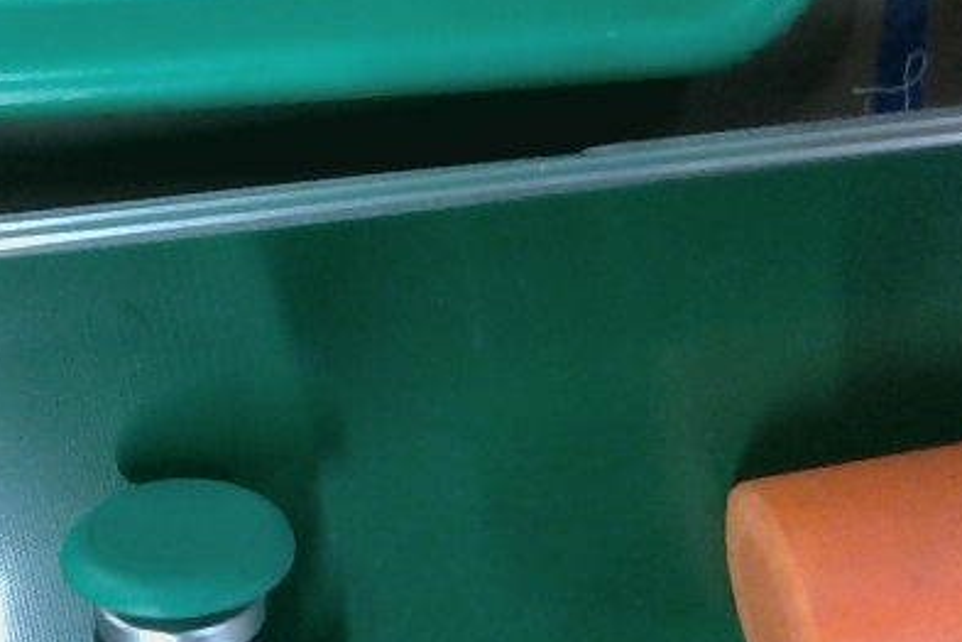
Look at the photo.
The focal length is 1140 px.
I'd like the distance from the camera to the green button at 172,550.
About 18.4 cm.
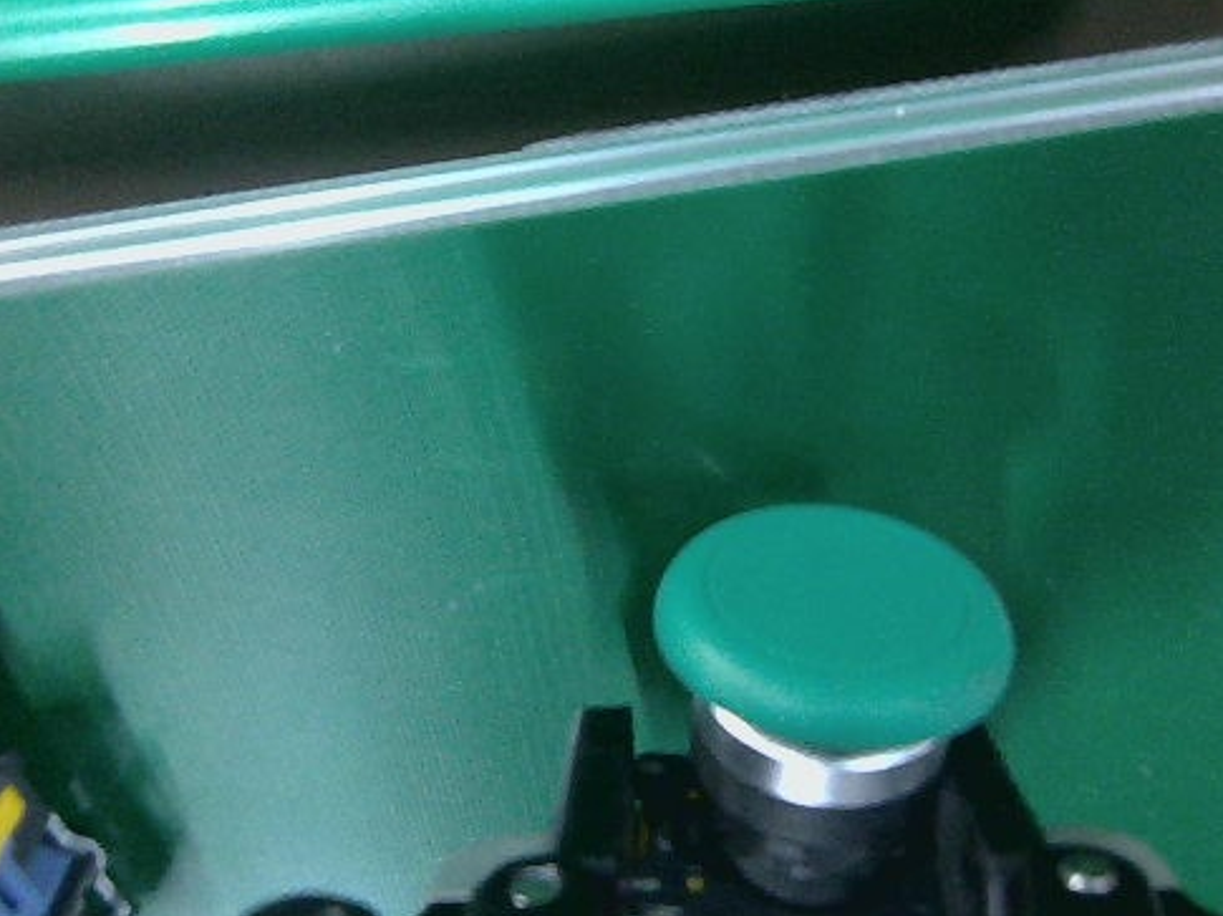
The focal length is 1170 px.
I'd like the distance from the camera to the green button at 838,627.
About 13.4 cm.
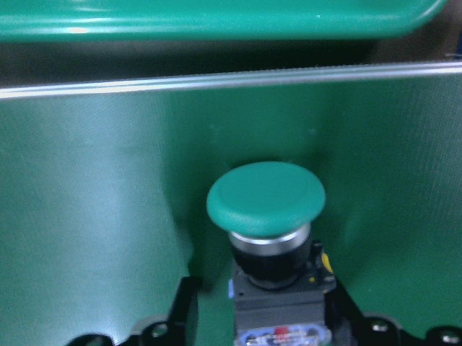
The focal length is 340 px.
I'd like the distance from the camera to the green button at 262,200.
About 11.3 cm.
